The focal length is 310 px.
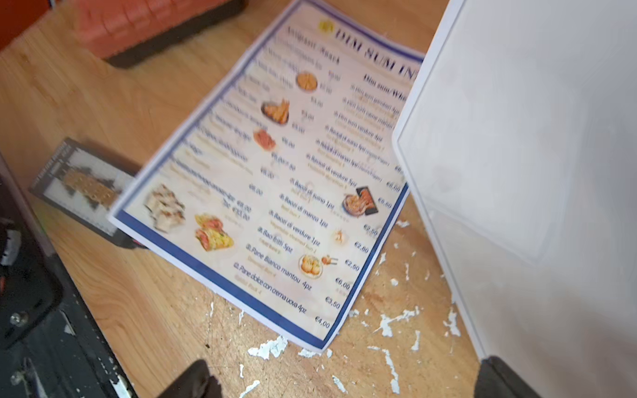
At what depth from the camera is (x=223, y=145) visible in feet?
1.17

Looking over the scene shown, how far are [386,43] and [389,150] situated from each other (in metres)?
0.12

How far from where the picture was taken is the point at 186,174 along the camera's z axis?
35.4 centimetres

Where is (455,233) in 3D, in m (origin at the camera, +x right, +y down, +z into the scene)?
(0.123, 0.029, 0.267)

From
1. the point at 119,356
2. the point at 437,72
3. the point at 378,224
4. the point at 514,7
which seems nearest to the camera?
the point at 514,7

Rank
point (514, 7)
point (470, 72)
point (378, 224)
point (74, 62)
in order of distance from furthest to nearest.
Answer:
point (74, 62), point (378, 224), point (470, 72), point (514, 7)

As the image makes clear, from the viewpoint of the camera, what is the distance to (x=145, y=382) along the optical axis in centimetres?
30.1

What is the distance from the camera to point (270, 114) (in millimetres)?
355

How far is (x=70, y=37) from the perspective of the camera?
0.47 m

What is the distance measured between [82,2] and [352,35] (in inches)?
12.58

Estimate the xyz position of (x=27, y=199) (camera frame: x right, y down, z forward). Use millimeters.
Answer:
(-335, 1, 398)

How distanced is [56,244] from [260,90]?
0.895 ft

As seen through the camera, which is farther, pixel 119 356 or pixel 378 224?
pixel 119 356

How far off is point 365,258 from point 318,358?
0.09 meters

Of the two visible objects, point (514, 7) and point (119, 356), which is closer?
point (514, 7)

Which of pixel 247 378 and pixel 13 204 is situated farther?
pixel 13 204

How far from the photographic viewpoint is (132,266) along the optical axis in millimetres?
340

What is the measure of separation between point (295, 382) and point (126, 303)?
0.611 feet

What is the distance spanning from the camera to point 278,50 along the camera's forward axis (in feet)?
1.24

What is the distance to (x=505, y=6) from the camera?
158mm

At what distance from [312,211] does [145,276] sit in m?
0.18

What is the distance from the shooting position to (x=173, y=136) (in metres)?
0.37

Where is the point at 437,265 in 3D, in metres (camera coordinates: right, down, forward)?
(0.107, 0.055, 0.268)
